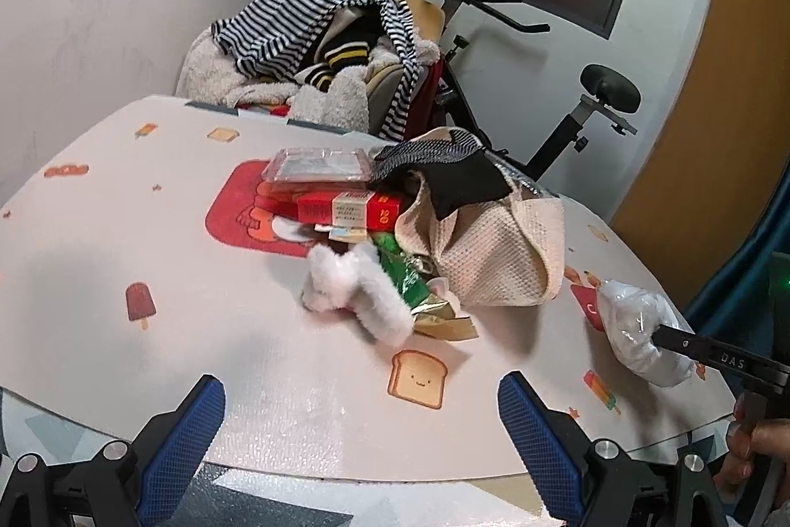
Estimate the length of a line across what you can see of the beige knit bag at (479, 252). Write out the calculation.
True span ≈ 8.4 cm
Opposite edges: (474, 305), (484, 203)
Span in pixels = √((484 - 474)² + (305 - 203)²) = 102 px
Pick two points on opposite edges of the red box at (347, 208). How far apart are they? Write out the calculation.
True span ≈ 9.0 cm
Opposite edges: (296, 202), (398, 214)
Span in pixels = √((398 - 296)² + (214 - 202)²) = 103 px
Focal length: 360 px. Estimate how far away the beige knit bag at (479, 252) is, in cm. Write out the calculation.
Depth = focal length × true span / span in pixels = 360 × 8.4 / 102 = 29.6 cm
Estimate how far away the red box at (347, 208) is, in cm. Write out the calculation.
Depth = focal length × true span / span in pixels = 360 × 9.0 / 103 = 31.5 cm
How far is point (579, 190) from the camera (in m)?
1.149
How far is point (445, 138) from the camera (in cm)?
35.2
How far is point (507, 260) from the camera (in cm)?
26.8
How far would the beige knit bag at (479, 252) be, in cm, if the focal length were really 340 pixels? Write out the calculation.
Depth = focal length × true span / span in pixels = 340 × 8.4 / 102 = 28.0 cm
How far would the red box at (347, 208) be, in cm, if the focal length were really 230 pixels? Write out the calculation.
Depth = focal length × true span / span in pixels = 230 × 9.0 / 103 = 20.1 cm
